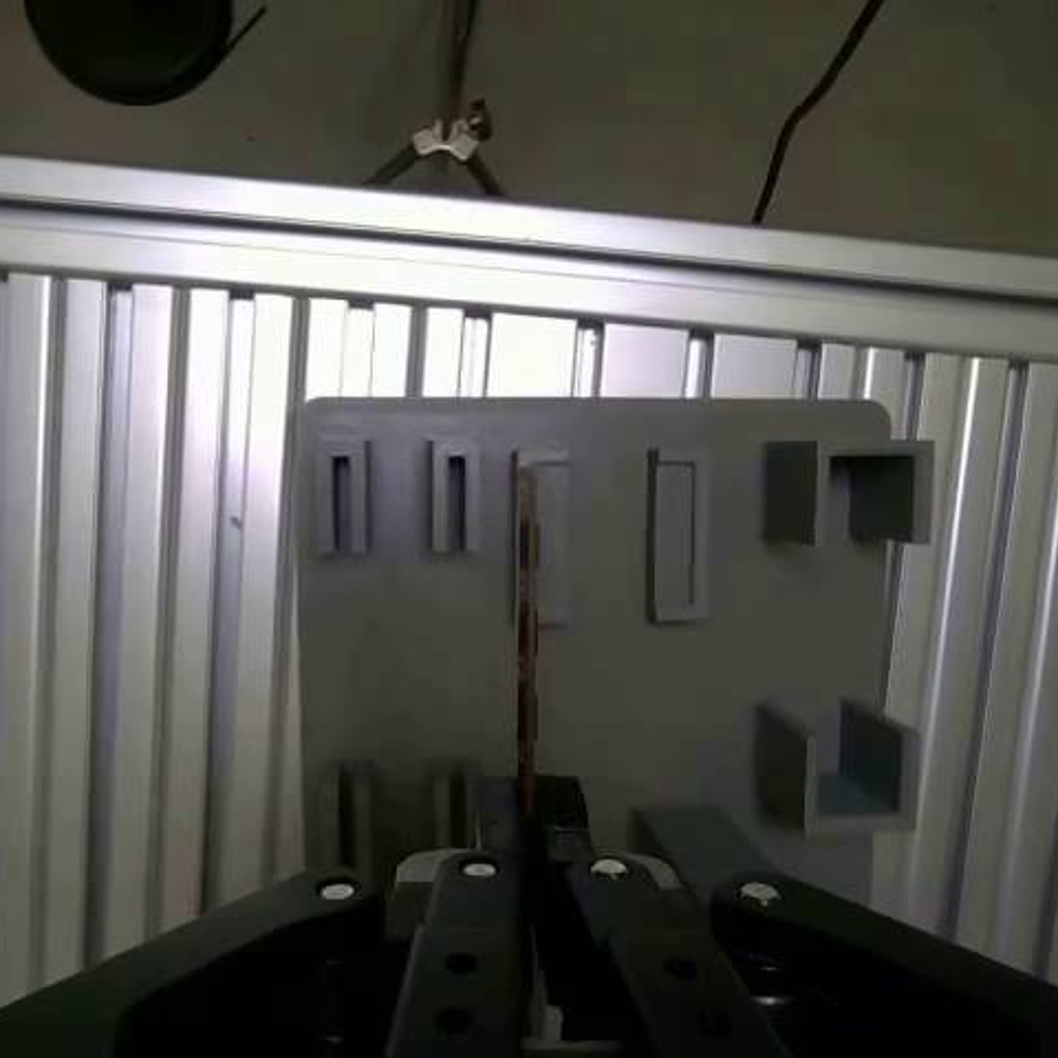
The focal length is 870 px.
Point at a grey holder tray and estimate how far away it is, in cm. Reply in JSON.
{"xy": [717, 530], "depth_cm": 30.1}
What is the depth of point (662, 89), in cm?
109.2
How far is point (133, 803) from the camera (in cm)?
30.1
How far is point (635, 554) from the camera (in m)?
0.30
